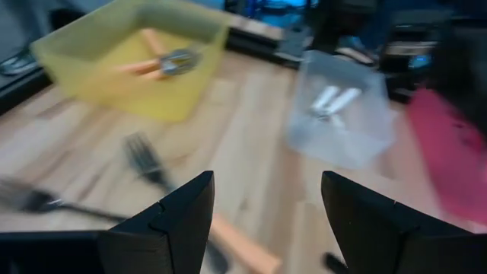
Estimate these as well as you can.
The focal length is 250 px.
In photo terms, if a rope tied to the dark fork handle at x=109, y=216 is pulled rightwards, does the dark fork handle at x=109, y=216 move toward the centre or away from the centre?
toward the centre
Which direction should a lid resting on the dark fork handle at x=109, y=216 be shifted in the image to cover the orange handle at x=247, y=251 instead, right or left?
right
